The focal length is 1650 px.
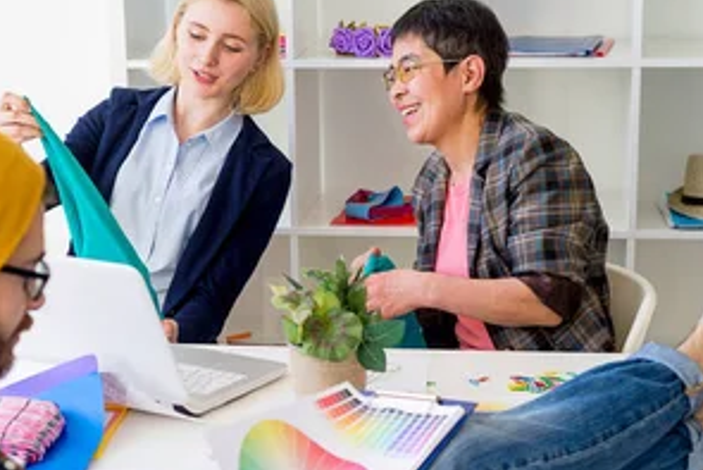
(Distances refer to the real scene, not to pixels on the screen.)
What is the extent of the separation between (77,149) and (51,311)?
1.20 meters

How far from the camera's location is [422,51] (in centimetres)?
315

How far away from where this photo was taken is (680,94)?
396 centimetres

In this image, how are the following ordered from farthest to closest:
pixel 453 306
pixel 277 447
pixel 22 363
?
pixel 453 306 > pixel 22 363 > pixel 277 447

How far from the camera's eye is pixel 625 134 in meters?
4.00

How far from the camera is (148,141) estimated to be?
3434mm

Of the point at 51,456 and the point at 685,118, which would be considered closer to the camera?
the point at 51,456

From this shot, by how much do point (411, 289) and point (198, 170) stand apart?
2.09 feet

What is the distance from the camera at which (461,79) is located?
3.14 m

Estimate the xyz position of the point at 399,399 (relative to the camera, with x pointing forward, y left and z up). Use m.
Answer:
(2.23, -0.06, -0.22)

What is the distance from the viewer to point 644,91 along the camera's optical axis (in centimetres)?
399

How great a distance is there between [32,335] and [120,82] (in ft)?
4.85

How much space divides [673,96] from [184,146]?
1.26m

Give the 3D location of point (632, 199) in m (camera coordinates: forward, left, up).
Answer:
(3.67, -0.62, 0.08)

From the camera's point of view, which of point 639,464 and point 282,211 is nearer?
point 639,464

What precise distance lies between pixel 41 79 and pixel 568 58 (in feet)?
4.41

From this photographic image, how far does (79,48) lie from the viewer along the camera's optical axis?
162 inches

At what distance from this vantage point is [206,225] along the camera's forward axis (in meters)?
3.33

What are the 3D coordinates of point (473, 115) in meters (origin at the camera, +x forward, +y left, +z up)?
(3.20, -0.23, 0.23)

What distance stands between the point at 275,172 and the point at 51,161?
530mm

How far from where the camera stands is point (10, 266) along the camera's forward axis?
1.51m

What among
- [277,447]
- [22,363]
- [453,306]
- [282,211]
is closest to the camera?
[277,447]

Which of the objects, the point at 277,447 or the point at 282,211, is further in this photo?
the point at 282,211
